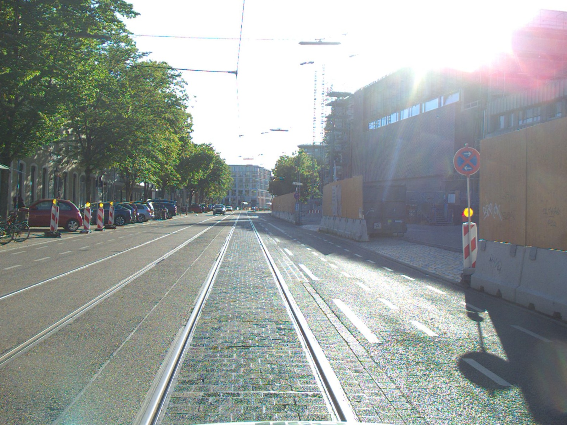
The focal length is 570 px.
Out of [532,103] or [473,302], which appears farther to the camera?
[532,103]

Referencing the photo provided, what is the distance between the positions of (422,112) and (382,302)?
6289 centimetres

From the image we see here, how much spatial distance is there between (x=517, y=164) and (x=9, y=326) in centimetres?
886

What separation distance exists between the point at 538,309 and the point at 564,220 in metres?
1.50

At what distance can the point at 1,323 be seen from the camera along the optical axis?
693 cm

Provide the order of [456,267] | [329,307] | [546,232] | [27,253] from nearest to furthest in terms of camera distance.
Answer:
[329,307], [546,232], [456,267], [27,253]

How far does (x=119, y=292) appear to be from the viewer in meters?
9.49

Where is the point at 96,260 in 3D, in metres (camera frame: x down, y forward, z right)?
(1.19, 14.77, -4.85)

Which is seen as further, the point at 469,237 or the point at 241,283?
the point at 469,237

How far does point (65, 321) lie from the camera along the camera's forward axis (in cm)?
730

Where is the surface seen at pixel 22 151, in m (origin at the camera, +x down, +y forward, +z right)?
(-2.36, 23.11, -10.66)

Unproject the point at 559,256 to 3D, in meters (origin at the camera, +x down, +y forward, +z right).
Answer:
(0.68, 9.35, 4.45)

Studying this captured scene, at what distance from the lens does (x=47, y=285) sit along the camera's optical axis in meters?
10.1

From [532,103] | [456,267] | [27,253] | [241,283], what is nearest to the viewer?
[241,283]

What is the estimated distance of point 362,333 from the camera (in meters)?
7.22

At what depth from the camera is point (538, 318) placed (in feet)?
29.4

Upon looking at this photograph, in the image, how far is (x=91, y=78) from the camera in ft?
72.5

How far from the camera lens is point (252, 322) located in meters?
7.54

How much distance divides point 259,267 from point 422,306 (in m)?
5.49

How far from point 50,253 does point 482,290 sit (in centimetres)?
1212

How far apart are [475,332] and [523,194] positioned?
155 inches

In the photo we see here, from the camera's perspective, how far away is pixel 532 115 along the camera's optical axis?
50.7m

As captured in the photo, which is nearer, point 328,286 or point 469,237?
point 328,286
